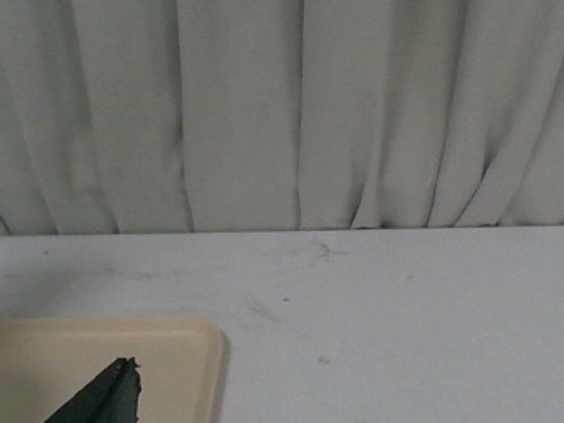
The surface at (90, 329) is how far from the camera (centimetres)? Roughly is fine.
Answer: roughly 51 centimetres
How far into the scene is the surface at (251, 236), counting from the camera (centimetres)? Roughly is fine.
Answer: roughly 62 centimetres
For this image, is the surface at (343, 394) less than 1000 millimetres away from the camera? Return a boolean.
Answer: true
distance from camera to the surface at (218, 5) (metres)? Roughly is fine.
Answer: roughly 0.48 metres
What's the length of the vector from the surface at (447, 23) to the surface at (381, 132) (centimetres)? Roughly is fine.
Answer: roughly 10 centimetres
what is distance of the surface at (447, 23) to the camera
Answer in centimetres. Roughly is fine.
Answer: roughly 50 centimetres
